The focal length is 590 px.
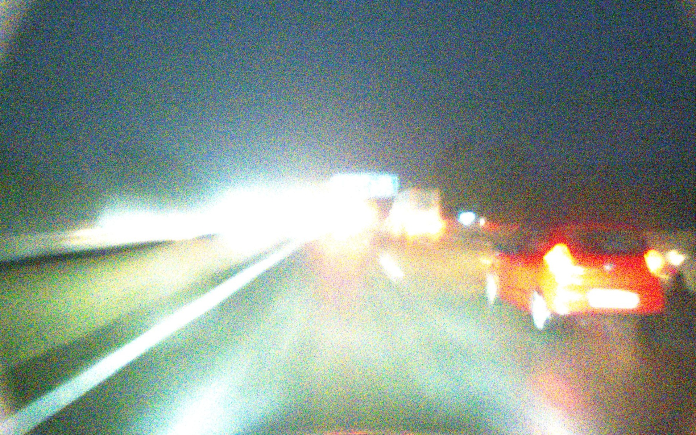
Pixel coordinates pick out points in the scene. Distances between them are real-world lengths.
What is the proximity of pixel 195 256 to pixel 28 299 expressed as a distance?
24.2ft

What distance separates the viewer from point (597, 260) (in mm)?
6519

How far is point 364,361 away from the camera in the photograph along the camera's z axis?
6.33 metres

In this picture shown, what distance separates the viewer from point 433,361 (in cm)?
638

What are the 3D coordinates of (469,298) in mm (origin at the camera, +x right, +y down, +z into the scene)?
(2227, 1546, 11246)

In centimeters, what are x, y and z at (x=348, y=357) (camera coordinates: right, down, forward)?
(-5, 151, 643)

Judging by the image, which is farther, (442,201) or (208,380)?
(442,201)

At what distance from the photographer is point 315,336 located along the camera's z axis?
7.57m

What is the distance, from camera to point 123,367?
234 inches

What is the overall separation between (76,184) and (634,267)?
6403cm

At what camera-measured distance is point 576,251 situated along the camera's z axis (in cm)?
696

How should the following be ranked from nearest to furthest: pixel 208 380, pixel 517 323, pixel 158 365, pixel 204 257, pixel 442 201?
pixel 208 380
pixel 158 365
pixel 517 323
pixel 204 257
pixel 442 201

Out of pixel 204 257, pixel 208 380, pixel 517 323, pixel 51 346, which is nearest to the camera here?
pixel 208 380

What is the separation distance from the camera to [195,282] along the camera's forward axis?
42.2ft

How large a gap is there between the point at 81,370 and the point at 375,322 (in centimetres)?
399

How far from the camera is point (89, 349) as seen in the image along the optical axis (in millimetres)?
6633

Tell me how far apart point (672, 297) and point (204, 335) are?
5456 mm

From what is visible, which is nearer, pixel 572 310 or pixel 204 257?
pixel 572 310

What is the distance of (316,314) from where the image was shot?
9.03 meters

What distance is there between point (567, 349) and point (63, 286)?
20.3 ft

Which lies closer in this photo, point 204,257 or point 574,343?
point 574,343

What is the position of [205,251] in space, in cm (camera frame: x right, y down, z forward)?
(-371, 89, 1464)

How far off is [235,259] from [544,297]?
39.5 feet
